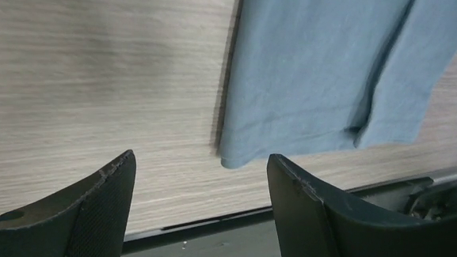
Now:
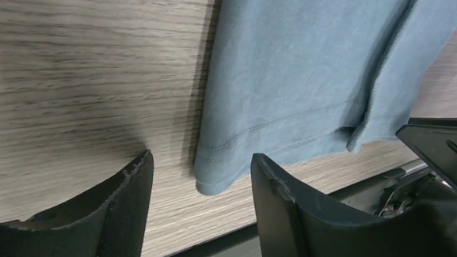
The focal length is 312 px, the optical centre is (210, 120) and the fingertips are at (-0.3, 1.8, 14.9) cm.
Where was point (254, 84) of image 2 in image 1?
[265, 85]
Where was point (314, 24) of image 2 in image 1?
[313, 40]
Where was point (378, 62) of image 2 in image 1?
[378, 70]
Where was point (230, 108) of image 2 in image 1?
[246, 101]
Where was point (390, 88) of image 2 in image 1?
[398, 95]
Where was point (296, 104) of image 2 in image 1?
[304, 103]
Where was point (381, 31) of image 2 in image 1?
[379, 45]
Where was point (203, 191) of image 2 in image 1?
[225, 165]
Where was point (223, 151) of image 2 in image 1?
[240, 134]
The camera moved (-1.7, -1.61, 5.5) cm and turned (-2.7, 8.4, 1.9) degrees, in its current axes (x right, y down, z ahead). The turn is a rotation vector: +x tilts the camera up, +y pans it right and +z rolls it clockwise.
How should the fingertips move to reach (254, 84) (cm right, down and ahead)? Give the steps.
Same point in image 1: (265, 85)
Lens distortion: small
With the camera's turn undone = (265, 85) rotated by (2.7, -8.4, -1.9) degrees = (217, 70)
Disparity in x = 217 - 254 = -37 px
Pixels from centre = 217 - 210 = 7 px
Depth = (focal length · move right - pixels from centre · move ahead) / disparity = (312 · (-1.7) - 7 · 5.5) / (-37) = (-530.4 - 38.5) / (-37) = -568.9 / (-37) = 15.4 cm
Right of the camera = (x - centre x) · depth / focal length = (254 - 210) · 15.4 / 312 = 2.2 cm
Down from the camera = (y - centre y) · depth / focal length = (84 - 120) · 15.4 / 312 = -1.8 cm
Offset = (right, down, depth) - fingertips = (2.2, -1.8, 15.4) - (-0.3, 1.8, 14.9) = (2.5, -3.6, 0.5) cm
Between the fingers? no
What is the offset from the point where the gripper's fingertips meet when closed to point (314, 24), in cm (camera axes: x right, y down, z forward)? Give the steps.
Same point in image 1: (313, 40)
Lens distortion: small
With the camera's turn undone = (313, 40) rotated by (2.7, -8.4, -1.9) degrees = (262, 25)
Disparity in x = 262 - 314 = -52 px
Pixels from centre = 262 - 210 = 52 px
Depth = (focal length · move right - pixels from centre · move ahead) / disparity = (312 · (-1.7) - 52 · 5.5) / (-52) = (-530.4 - 286) / (-52) = -816.4 / (-52) = 15.7 cm
Right of the camera = (x - centre x) · depth / focal length = (314 - 210) · 15.7 / 312 = 5.2 cm
Down from the camera = (y - centre y) · depth / focal length = (24 - 120) · 15.7 / 312 = -4.8 cm
Offset = (right, down, depth) - fingertips = (5.2, -4.8, 15.7) - (-0.3, 1.8, 14.9) = (5.5, -6.6, 0.8) cm
Between the fingers? no
